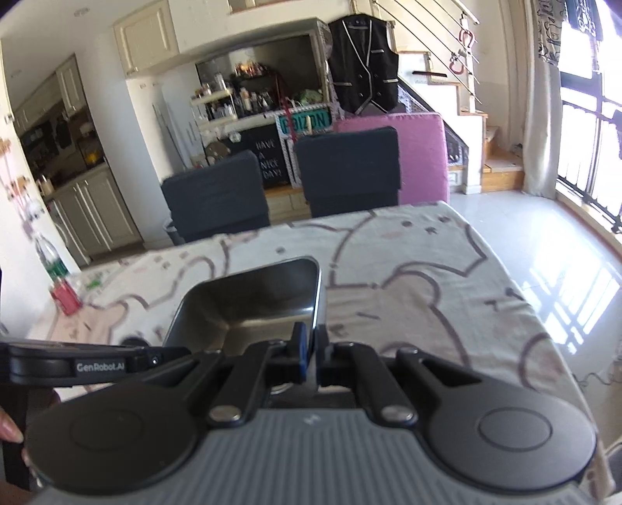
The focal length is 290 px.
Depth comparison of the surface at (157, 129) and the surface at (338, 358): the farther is the surface at (157, 129).
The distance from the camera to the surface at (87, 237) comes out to 2.33 m.
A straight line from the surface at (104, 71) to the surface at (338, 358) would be 2.57 m long.
